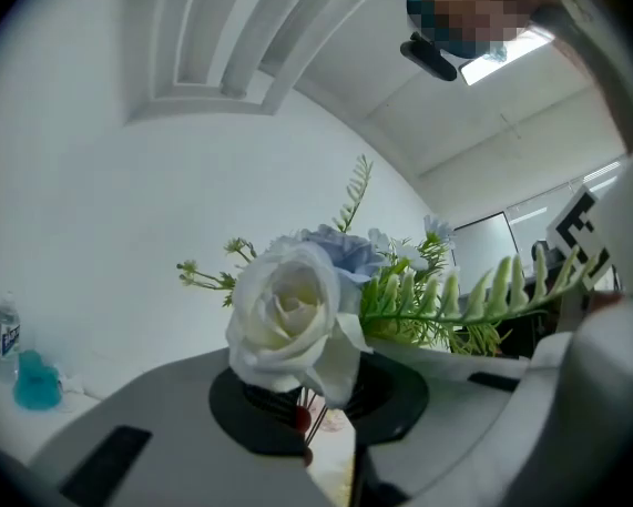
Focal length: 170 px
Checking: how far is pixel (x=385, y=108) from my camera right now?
approximately 1514 mm
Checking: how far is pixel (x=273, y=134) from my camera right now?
approximately 674 mm
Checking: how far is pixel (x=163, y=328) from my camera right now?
approximately 306 mm
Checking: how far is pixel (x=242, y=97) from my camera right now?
approximately 604 mm
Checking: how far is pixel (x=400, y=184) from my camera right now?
approximately 1505 mm
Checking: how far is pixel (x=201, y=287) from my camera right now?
approximately 388 mm
